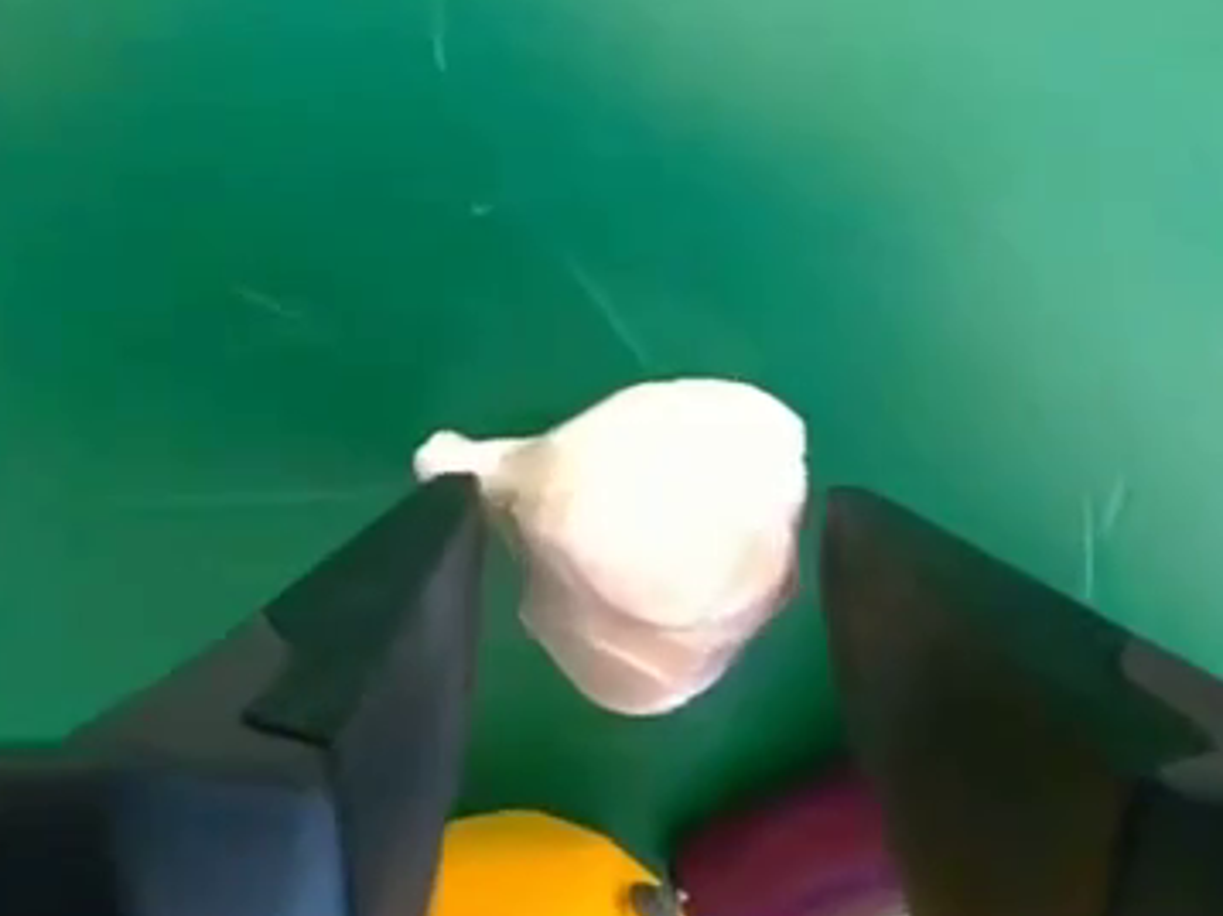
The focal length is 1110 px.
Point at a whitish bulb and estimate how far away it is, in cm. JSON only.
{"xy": [640, 534], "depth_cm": 10.2}
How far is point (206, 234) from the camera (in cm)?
10.9
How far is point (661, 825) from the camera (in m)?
0.139
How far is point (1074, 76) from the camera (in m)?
0.115
